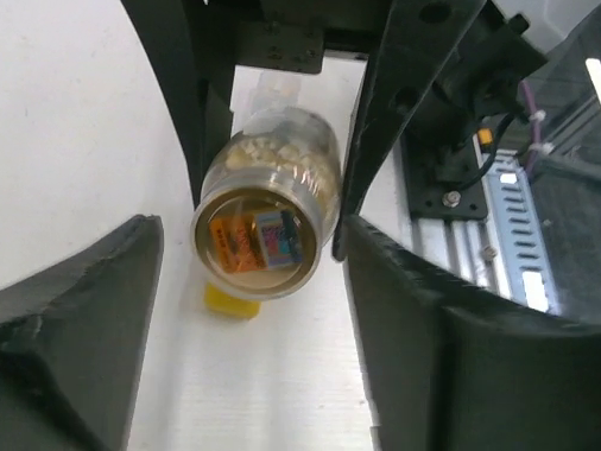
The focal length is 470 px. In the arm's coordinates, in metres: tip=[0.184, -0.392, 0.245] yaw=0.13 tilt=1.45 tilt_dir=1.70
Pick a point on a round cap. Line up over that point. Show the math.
Round cap: pixel (259, 237)
Spot straight below the gripper: (250, 227)
Gap right in the picture: about 0.003 m
Gap up in the picture: about -0.008 m
Picture right, in the arm's axes = (cos(yaw), sin(yaw)) = (cos(0.13), sin(0.13)) = (0.992, 0.130)
Picture up, in the arm's axes = (-sin(yaw), cos(yaw)) = (-0.130, 0.992)
Move = gap right * picture right + gap up * picture up = 0.003 * (0.992, 0.130) + (-0.008) * (-0.130, 0.992) = (0.004, -0.008) m
New position = tip + move = (0.184, -0.392) + (0.004, -0.008) = (0.188, -0.400) m
Distance to move = sqrt(0.004^2 + (-0.008)^2) = 0.009 m
Lined up before moving (within 0.02 m)? 0.009 < 0.02, so yes
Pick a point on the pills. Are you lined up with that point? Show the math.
Pills: pixel (279, 148)
Spot straight below the gripper: (250, 227)
Gap right in the picture: about 0.009 m
Gap up in the picture: about 0.025 m
Picture right, in the arm's axes = (cos(yaw), sin(yaw)) = (cos(0.13), sin(0.13)) = (0.992, 0.130)
Picture up, in the arm's axes = (-sin(yaw), cos(yaw)) = (-0.130, 0.992)
Move = gap right * picture right + gap up * picture up = 0.009 * (0.992, 0.130) + 0.025 * (-0.130, 0.992) = (0.006, 0.026) m
New position = tip + move = (0.184, -0.392) + (0.006, 0.026) = (0.190, -0.366) m
Distance to move = sqrt(0.006^2 + 0.026^2) = 0.027 m
Lined up (within 0.02 m)? 0.027 >= 0.02, so no
